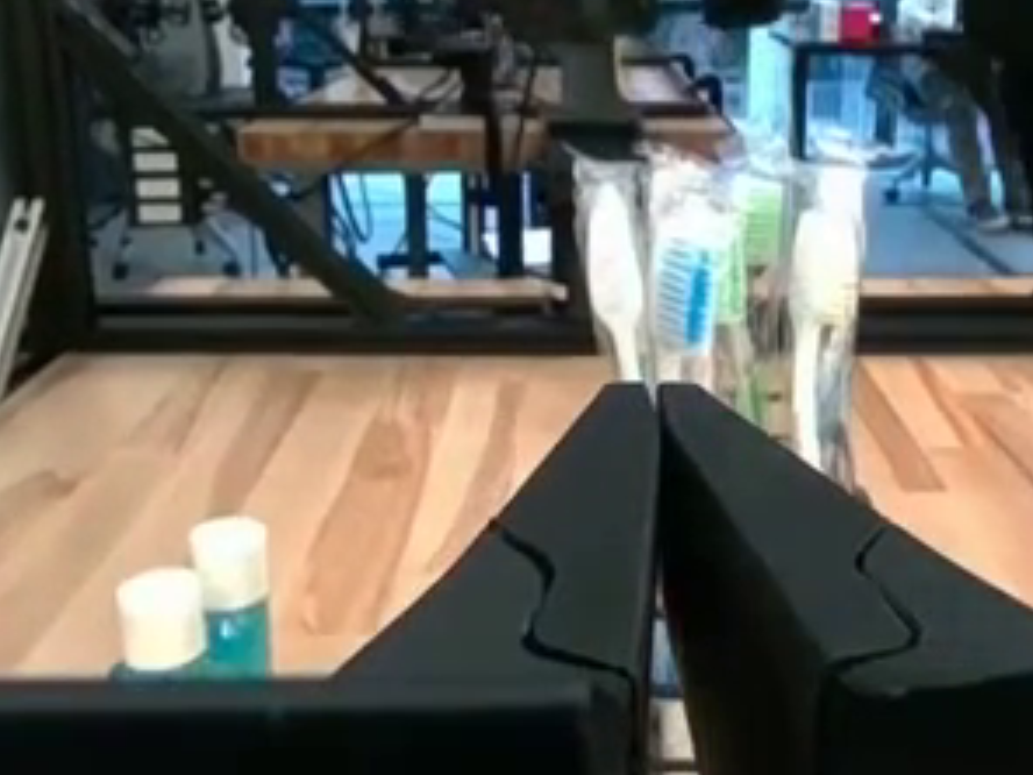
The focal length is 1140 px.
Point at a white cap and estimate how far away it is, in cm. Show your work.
Pixel: (235, 535)
Edges: (228, 518), (228, 609)
Size in pixels = 609 - 518 = 91 px
Actual size ~ 2.6 cm
Distance = focal length * actual size / size in pixels = 1140 * 2.6 / 91 = 32.6 cm
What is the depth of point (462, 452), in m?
0.611
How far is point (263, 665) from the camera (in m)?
0.356
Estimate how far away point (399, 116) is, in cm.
181.3
